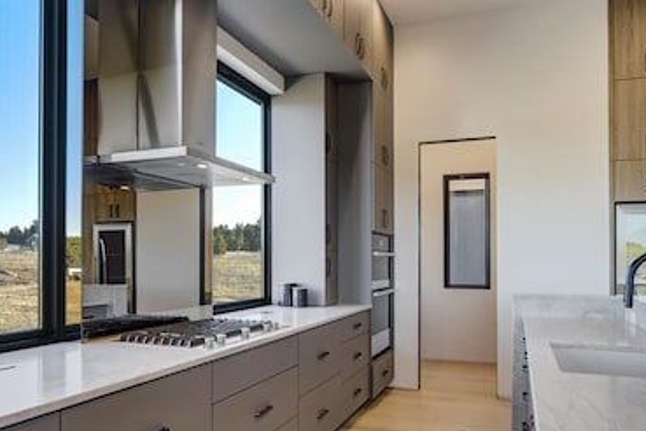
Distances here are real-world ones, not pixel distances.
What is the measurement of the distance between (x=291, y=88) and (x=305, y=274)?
142 cm

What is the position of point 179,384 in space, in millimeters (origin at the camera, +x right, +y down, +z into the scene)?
(-492, 578, 1663)

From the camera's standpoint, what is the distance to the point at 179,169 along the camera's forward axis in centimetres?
246

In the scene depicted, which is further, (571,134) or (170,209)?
(571,134)

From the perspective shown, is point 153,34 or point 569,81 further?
point 569,81

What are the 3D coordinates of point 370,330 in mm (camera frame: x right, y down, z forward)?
(363, 914, 3992)

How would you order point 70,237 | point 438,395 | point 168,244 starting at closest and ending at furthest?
point 70,237, point 168,244, point 438,395

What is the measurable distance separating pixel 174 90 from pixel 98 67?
324mm

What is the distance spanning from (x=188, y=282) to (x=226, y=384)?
928 millimetres

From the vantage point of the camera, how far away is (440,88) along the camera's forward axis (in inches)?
188

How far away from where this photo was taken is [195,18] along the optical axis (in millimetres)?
2468

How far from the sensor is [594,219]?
14.0 ft

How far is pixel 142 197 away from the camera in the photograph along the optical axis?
8.08 feet

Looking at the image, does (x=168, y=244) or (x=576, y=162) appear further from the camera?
(x=576, y=162)

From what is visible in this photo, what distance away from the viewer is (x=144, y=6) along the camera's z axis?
2.41 m

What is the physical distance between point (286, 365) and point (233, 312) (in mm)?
966

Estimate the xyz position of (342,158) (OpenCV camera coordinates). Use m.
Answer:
(0.14, -0.44, 4.28)

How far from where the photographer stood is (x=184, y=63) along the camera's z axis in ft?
7.77

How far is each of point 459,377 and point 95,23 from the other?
448cm

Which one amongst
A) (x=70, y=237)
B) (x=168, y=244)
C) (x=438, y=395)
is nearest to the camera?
(x=70, y=237)

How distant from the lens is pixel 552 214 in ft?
14.3

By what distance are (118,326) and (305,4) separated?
195cm

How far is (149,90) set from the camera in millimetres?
2340
